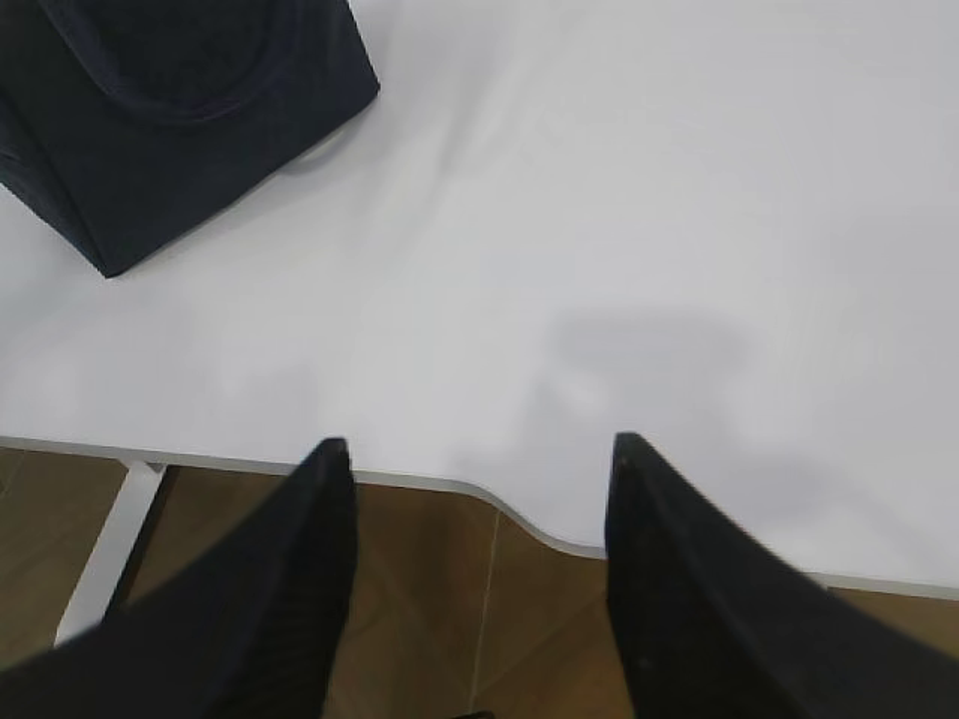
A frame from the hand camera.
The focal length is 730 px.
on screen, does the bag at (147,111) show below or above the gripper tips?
Above.
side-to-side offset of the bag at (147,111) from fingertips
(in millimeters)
170 mm left.
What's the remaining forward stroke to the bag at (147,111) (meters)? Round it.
About 0.32 m.
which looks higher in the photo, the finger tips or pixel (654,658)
The finger tips.
